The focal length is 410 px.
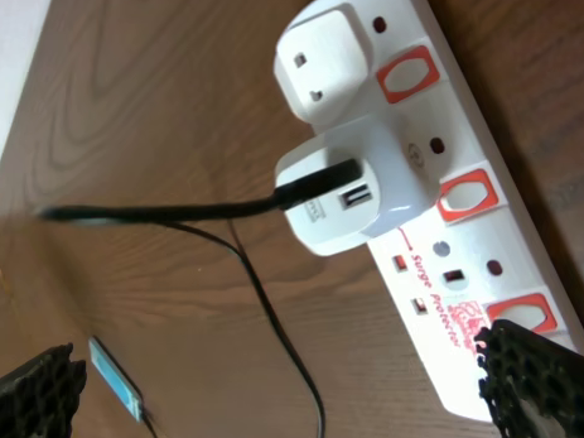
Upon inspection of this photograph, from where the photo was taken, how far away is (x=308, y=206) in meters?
0.176

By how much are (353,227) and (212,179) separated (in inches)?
6.74

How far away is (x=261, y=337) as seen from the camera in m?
0.334

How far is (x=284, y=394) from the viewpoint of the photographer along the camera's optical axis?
33.8 cm

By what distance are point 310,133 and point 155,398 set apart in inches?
18.39

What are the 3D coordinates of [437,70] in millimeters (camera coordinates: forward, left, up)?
(163, -56, 58)

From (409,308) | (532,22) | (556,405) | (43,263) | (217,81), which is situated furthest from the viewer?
(43,263)

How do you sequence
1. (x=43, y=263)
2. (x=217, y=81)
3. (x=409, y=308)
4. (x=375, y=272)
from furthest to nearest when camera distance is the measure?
(x=43, y=263) → (x=217, y=81) → (x=375, y=272) → (x=409, y=308)

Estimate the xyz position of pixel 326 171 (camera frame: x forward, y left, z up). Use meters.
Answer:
(0.140, -0.011, 0.016)

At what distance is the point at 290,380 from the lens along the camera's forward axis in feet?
1.072

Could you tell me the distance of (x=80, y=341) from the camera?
0.708 meters

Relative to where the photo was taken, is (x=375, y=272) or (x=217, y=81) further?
(x=217, y=81)

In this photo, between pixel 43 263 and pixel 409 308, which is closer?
pixel 409 308

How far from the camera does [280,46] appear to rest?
0.641 feet

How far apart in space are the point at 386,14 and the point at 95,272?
512 mm

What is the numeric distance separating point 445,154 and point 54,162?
51.2 cm

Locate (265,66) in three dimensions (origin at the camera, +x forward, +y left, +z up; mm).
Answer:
(242, 16, 91)

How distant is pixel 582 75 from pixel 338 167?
0.095 meters

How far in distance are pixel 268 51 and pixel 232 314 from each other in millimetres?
217

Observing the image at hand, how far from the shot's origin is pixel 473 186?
166mm

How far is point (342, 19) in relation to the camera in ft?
0.557

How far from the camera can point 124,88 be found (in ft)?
1.145
